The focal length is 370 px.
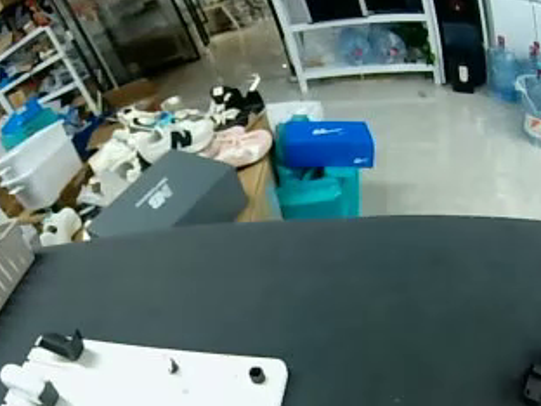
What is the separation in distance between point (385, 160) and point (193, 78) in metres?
3.05

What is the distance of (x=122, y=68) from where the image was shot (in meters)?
3.61

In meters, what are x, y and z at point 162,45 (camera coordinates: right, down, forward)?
(-1.410, -2.395, 4.928)

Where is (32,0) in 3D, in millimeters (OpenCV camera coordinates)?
(-1971, -2101, 2558)

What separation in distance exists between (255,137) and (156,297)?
2.596ft

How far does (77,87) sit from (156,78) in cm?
171.9

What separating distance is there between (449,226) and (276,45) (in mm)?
4533

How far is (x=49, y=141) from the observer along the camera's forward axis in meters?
1.65

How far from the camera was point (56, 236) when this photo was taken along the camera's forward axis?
36.07 inches

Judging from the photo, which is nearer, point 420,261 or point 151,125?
point 420,261

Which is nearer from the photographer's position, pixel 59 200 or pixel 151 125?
pixel 151 125

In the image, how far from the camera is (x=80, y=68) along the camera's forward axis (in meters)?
3.09

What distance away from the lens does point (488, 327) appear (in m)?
0.27

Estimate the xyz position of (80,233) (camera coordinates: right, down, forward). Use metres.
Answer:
(-0.597, 0.079, 1.048)

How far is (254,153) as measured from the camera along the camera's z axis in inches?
42.30

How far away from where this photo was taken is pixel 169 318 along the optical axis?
34.6 centimetres

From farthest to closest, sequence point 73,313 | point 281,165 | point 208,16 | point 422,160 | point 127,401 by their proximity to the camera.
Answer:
point 208,16
point 422,160
point 281,165
point 73,313
point 127,401

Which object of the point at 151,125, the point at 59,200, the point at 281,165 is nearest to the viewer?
the point at 151,125

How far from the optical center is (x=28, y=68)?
123.51 inches

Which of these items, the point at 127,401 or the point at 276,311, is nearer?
the point at 127,401

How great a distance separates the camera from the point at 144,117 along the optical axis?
4.192 feet

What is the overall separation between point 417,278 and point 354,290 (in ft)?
0.21

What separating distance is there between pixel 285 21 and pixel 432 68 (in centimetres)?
121.3
